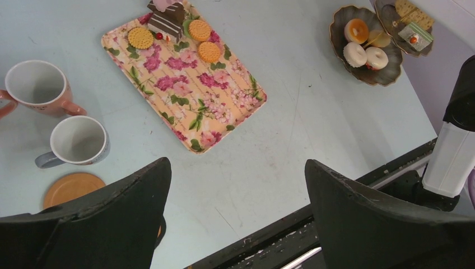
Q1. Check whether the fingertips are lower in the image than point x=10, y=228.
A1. no

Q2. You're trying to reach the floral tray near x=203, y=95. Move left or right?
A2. left

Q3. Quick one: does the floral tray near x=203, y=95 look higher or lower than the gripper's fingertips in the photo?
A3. higher

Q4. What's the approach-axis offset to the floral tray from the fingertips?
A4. 29.8 cm

